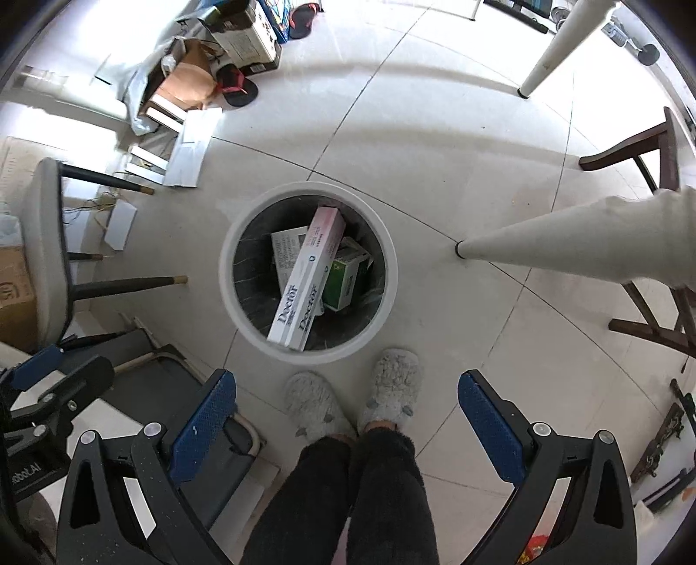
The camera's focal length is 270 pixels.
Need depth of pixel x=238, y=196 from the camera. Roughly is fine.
About 59 centimeters
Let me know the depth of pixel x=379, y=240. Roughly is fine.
About 32 centimeters
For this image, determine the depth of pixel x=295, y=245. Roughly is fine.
About 40 centimeters
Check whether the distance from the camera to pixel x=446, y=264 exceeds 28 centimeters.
Yes
